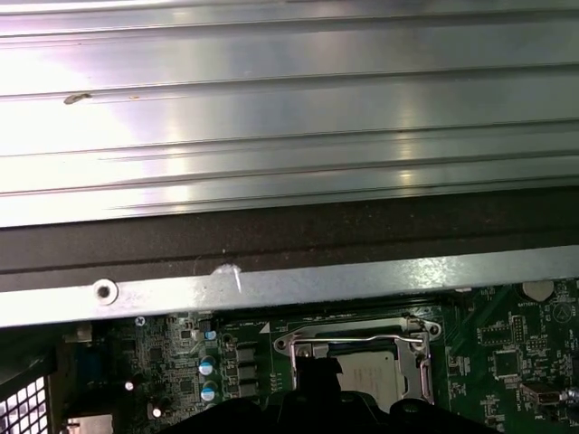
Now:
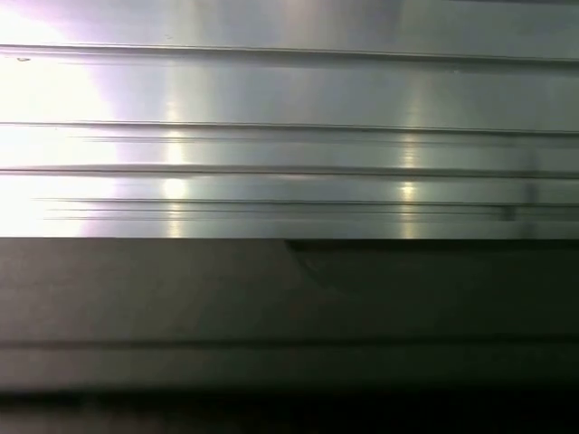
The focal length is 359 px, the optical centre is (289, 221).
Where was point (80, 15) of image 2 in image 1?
[179, 61]
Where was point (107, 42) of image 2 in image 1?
[201, 79]
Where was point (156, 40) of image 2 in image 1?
[239, 75]
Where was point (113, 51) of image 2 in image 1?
[206, 86]
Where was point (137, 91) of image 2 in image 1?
[225, 115]
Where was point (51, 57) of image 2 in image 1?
[157, 95]
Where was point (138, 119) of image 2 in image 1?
[226, 137]
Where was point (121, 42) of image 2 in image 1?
[212, 78]
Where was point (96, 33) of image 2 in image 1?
[192, 73]
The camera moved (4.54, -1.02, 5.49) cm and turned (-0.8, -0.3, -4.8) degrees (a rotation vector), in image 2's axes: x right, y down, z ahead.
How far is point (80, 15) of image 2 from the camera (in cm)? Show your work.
In image 1: (179, 61)
Lens distortion: small
With the camera's turn undone = (179, 61) rotated by (0.8, 0.3, 4.8) degrees = (194, 47)
Shift in x = 194 - 80 = 114 px
Pixels from centre = 194 - 289 = -95 px
Depth = (focal length * move right - pixels from centre * move ahead) / shift = (359 * 4.54 - (-95) * 5.49) / 114 = (1629.86 - (-521.55)) / 114 = 2151.41 / 114 = 18.9 cm
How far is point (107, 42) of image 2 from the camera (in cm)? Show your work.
In image 1: (201, 79)
Lens distortion: small
With the camera's turn undone = (201, 79) rotated by (0.8, 0.3, 4.8) degrees = (215, 67)
Shift in x = 215 - 107 = 108 px
Pixels from centre = 215 - 289 = -74 px
Depth = (focal length * move right - pixels from centre * move ahead) / shift = (359 * 4.54 - (-74) * 5.49) / 108 = (1629.86 - (-406.26)) / 108 = 2036.12 / 108 = 18.9 cm
